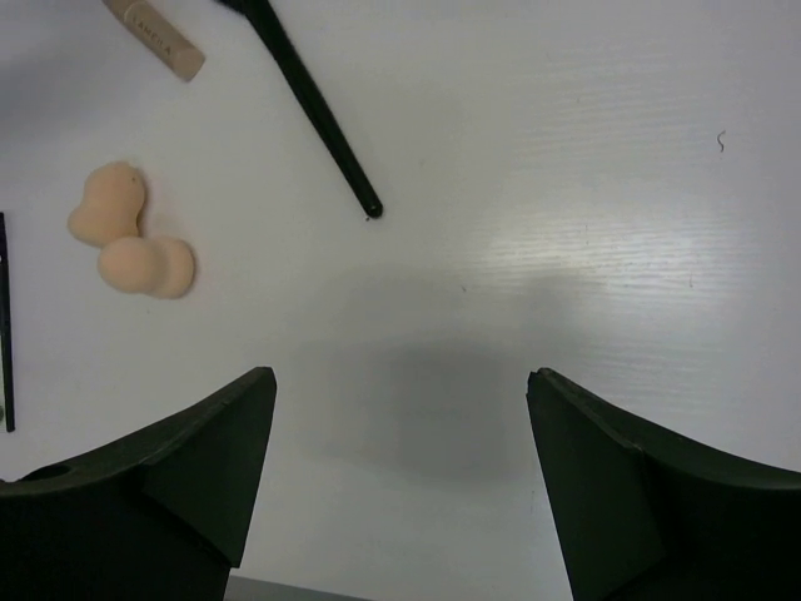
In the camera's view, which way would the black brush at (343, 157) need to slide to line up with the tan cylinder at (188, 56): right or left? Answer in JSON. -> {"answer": "left"}
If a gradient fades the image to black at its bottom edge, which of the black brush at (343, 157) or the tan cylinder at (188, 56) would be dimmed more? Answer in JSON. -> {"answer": "the black brush"}
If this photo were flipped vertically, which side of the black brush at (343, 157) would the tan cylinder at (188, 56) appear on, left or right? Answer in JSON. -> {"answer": "left"}
